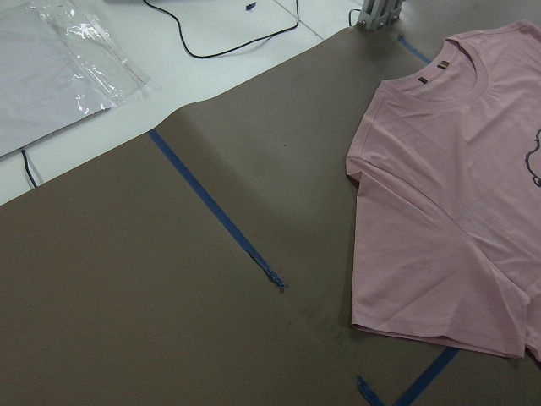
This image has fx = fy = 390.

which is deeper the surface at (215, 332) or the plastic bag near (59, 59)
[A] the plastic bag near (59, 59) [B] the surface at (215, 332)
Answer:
[A] the plastic bag near (59, 59)
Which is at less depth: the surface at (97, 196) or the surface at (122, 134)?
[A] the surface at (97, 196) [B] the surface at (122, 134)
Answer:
[A] the surface at (97, 196)
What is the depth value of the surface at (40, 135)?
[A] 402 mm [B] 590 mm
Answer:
[B] 590 mm
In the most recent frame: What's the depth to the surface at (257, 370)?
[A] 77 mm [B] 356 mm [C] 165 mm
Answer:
[B] 356 mm
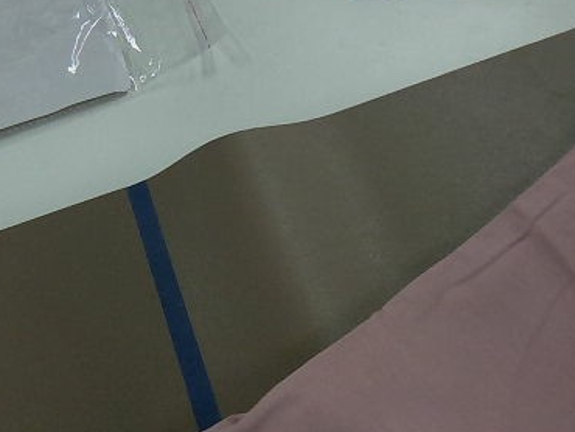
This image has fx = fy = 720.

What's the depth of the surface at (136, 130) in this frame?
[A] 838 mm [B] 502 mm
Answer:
[B] 502 mm
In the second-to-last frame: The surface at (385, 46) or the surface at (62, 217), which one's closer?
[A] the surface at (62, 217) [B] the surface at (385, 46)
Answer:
[A] the surface at (62, 217)
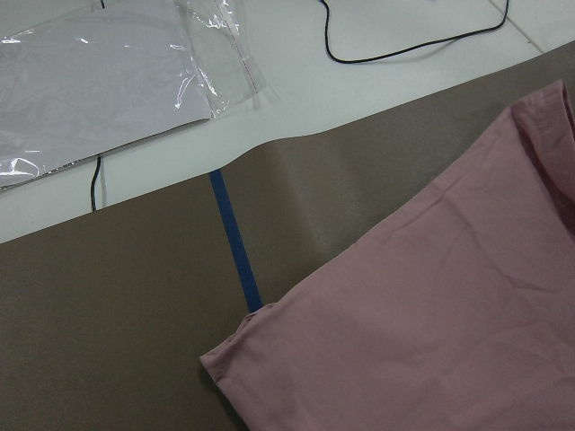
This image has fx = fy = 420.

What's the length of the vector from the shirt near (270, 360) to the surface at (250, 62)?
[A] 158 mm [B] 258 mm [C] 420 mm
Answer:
[C] 420 mm
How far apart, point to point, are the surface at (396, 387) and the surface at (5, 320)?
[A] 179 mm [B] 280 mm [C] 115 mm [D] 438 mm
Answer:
[B] 280 mm
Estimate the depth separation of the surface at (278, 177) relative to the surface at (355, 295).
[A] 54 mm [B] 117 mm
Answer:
[A] 54 mm
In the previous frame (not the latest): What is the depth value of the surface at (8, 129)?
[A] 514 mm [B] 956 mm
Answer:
[A] 514 mm
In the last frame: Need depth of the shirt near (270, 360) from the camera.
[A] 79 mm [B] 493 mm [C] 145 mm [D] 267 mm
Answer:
[D] 267 mm
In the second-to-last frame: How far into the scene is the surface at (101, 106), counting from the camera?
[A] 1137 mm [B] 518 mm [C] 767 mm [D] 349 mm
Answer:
[B] 518 mm
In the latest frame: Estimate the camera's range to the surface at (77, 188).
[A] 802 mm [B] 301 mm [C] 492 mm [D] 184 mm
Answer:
[C] 492 mm
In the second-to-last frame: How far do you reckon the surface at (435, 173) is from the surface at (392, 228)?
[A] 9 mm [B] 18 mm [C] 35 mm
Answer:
[C] 35 mm
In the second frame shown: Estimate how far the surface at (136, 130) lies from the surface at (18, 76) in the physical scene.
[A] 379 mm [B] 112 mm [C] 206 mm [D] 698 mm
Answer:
[B] 112 mm
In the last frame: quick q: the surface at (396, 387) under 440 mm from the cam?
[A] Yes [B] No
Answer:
[A] Yes
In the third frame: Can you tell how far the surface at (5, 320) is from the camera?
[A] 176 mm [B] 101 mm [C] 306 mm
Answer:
[C] 306 mm
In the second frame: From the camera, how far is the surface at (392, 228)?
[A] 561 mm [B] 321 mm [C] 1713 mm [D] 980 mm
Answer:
[B] 321 mm
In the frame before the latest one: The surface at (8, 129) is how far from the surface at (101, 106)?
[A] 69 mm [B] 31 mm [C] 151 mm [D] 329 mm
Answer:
[A] 69 mm
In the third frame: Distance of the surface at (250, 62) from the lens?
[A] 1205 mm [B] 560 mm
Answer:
[B] 560 mm
